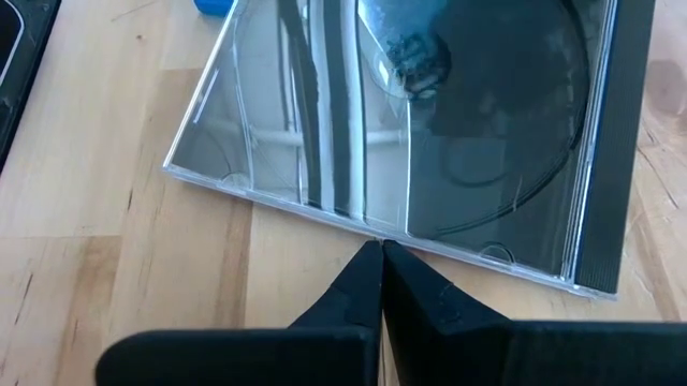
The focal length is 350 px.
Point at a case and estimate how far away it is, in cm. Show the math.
Position in the image: (419, 121)
Edge pixels: (195, 92), (634, 149)
Size in pixels = sqrt((634 - 195)^2 + (149 - 92)^2) = 443 px
Physical size ≈ 14.8 cm
Depth = focal length * physical size / size in pixels = 350 * 14.8 / 443 = 11.7 cm
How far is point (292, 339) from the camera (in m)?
0.035
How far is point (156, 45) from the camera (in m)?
0.135
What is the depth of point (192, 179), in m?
0.111
